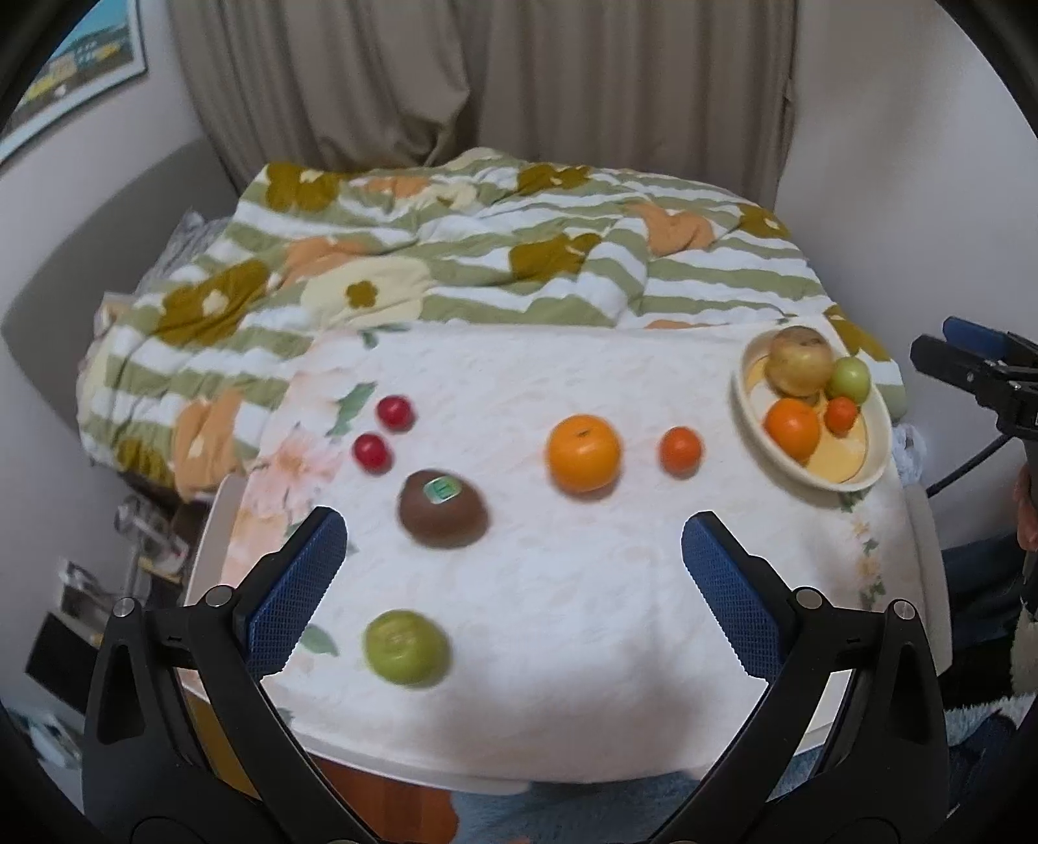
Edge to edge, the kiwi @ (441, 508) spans 6 centimeters.
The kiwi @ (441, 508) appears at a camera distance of 26 centimeters.
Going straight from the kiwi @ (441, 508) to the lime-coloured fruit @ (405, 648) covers 10 centimeters.
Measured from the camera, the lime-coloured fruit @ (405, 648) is 20 centimeters away.
